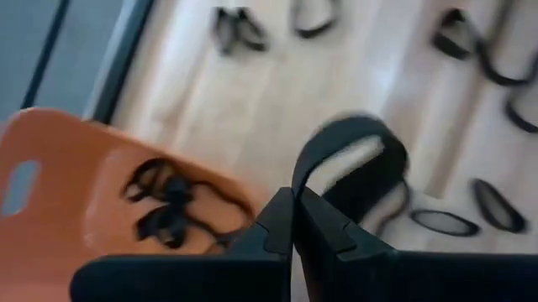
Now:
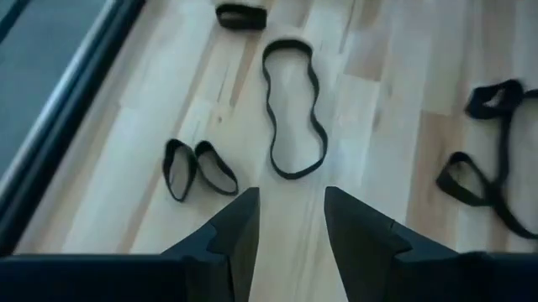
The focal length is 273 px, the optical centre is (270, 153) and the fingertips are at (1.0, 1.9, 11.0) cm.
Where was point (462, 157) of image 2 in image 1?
[458, 16]
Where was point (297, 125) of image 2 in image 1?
out of view
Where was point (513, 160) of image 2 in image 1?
[510, 20]
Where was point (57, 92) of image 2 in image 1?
out of view
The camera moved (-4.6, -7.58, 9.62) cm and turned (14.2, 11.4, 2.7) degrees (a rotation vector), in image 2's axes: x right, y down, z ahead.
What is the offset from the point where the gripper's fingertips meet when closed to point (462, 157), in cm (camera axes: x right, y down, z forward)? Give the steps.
Match in image 1: (458, 16)
Lens distortion: small
Corrected for the turn = (458, 16) rotated by (-14.2, -11.4, -2.7) degrees = (371, 96)
Disparity in x = 371 − 462 = -91 px
Pixels from centre = 371 − 270 = 101 px
Depth = (focal length × move right − pixels from centre × move ahead) / disparity = (273 × (-4.6) − 101 × 9.62) / (-91) = (-1255.8 − 971.62) / (-91) = -2227.42 / (-91) = 24.5 cm
Right of the camera ≈ 17.4 cm
Down from the camera ≈ 0.3 cm
Offset = (right, down, depth) − fingertips = (17.4, 0.3, 24.5) − (1.0, 1.9, 11.0) = (16.4, -1.6, 13.5) cm
Would the fingertips close on that exact spot? no
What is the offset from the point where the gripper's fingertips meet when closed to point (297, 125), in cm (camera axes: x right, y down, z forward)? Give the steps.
Match in image 1: out of view, so can't triangulate
Depth by eye ≈ 26.4 cm
Right of the camera = (x − centre x) × depth / focal length = (297 − 270) × 26.4 / 273 = 2.6 cm
Down from the camera = (y − centre y) × depth / focal length = (125 − 153) × 26.4 / 273 = -2.7 cm
Offset = (right, down, depth) − fingertips = (2.6, -2.7, 26.4) − (1.0, 1.9, 11.0) = (1.6, -4.6, 15.4) cm
Would the fingertips close on that exact spot? no
